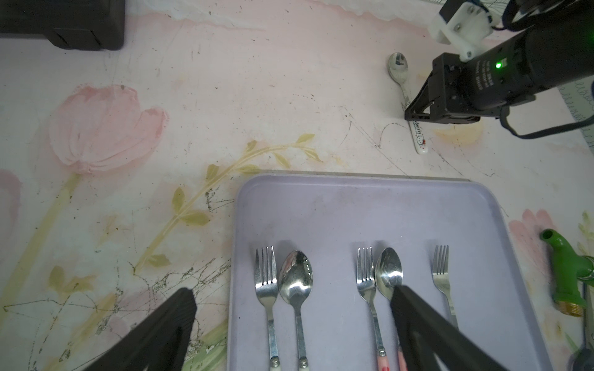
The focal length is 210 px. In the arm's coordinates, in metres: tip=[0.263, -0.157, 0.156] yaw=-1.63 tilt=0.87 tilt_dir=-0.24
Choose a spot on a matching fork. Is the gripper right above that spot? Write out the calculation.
Matching fork: pixel (264, 277)
Spot straight below the gripper: (266, 283)
Gap right in the picture ≈ -0.002 m
Gap up in the picture ≈ 0.005 m
Picture right, in the arm's axes = (cos(yaw), sin(yaw)) = (cos(-1.63), sin(-1.63)) = (-0.059, -0.998)
Picture up, in the arm's axes = (-sin(yaw), cos(yaw)) = (0.998, -0.059)
Move = gap right × picture right + gap up × picture up = -0.002 × (-0.059, -0.998) + 0.005 × (0.998, -0.059) = (0.005, 0.002) m
Target = tip + move = (0.263, -0.157) + (0.005, 0.002) = (0.268, -0.155) m
Length of the move = √(0.005² + 0.002²) = 0.005 m
Lined up (within 0.02 m)? 0.005 < 0.02, so yes
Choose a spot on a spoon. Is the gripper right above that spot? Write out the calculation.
Spoon: pixel (295, 277)
Spot straight below the gripper: (266, 283)
Gap right in the picture ≈ 0.028 m
Gap up in the picture ≈ 0.006 m
Picture right, in the arm's axes = (cos(yaw), sin(yaw)) = (cos(-1.63), sin(-1.63)) = (-0.059, -0.998)
Picture up, in the arm's axes = (-sin(yaw), cos(yaw)) = (0.998, -0.059)
Move = gap right × picture right + gap up × picture up = 0.028 × (-0.059, -0.998) + 0.006 × (0.998, -0.059) = (0.004, -0.028) m
Target = tip + move = (0.263, -0.157) + (0.004, -0.028) = (0.267, -0.185) m
Length of the move = √(0.004² + (-0.028)²) = 0.028 m
Lined up (within 0.02 m)? 0.028 ≥ 0.02, so no
